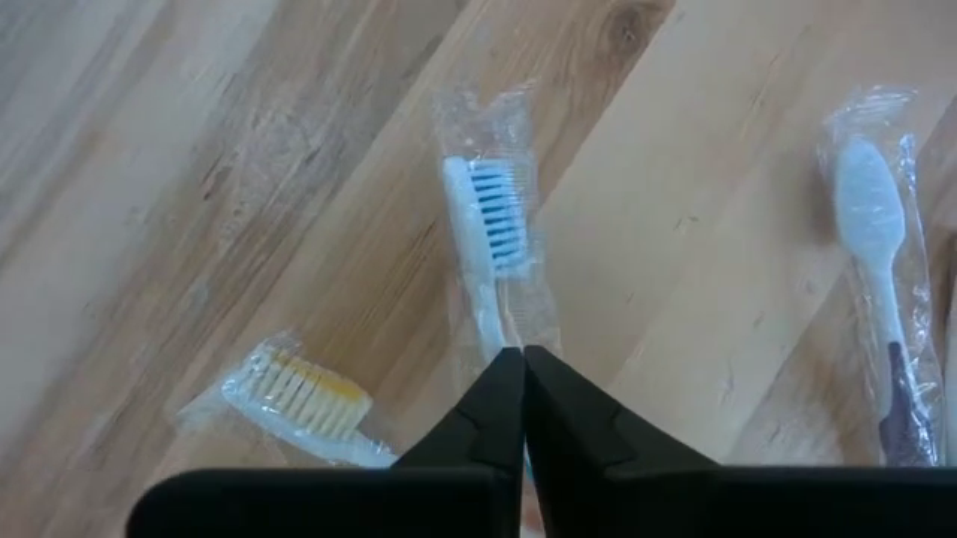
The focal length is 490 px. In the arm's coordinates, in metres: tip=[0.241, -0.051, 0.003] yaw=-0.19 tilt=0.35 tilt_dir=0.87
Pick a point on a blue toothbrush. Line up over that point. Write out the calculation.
Blue toothbrush: pixel (489, 256)
Going straight down, the gripper lands at: (511, 346)
Offset right in the picture ≈ -0.006 m
Offset up in the picture ≈ 0.023 m
Picture right, in the arm's axes = (cos(yaw), sin(yaw)) = (cos(-0.19), sin(-0.19)) = (0.982, -0.189)
Picture up, in the arm's axes = (-sin(yaw), cos(yaw)) = (0.189, 0.982)
Move = offset right * picture right + offset up * picture up = -0.006 * (0.982, -0.189) + 0.023 * (0.189, 0.982) = (-0.002, 0.024) m
New position = tip + move = (0.241, -0.051) + (-0.002, 0.024) = (0.239, -0.027) m
Distance to move = sqrt((-0.002)^2 + 0.024^2) = 0.024 m
Already lined up (within 0.02 m)? 0.024 >= 0.02, so no
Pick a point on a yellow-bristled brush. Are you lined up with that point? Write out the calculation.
Yellow-bristled brush: pixel (305, 392)
Going straight down, the gripper lands at: (511, 346)
Offset right in the picture ≈ -0.049 m
Offset up in the picture ≈ -0.007 m
Picture right, in the arm's axes = (cos(yaw), sin(yaw)) = (cos(-0.19), sin(-0.19)) = (0.982, -0.189)
Picture up, in the arm's axes = (-sin(yaw), cos(yaw)) = (0.189, 0.982)
Move = offset right * picture right + offset up * picture up = -0.049 * (0.982, -0.189) + (-0.007) * (0.189, 0.982) = (-0.049, 0.002) m
New position = tip + move = (0.241, -0.051) + (-0.049, 0.002) = (0.192, -0.049) m
Distance to move = sqrt((-0.049)^2 + 0.002^2) = 0.049 m
Lined up (within 0.02 m)? 0.049 >= 0.02, so no
